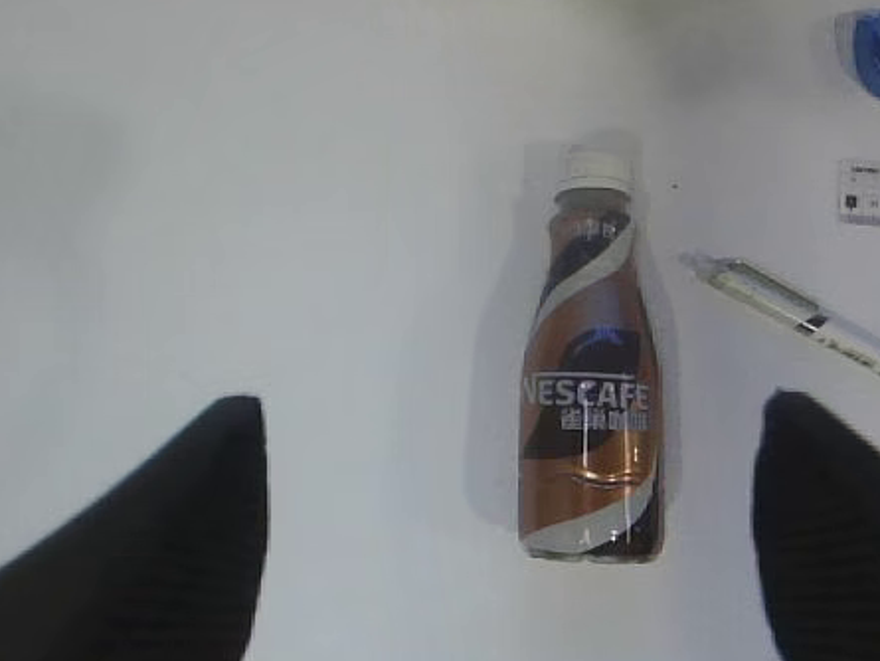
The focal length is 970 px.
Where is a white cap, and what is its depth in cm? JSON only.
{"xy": [586, 169], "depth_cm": 41.1}
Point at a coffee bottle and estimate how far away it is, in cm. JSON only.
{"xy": [592, 406], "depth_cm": 37.1}
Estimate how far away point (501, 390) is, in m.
0.428
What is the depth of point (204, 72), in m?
0.450
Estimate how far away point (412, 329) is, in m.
0.432
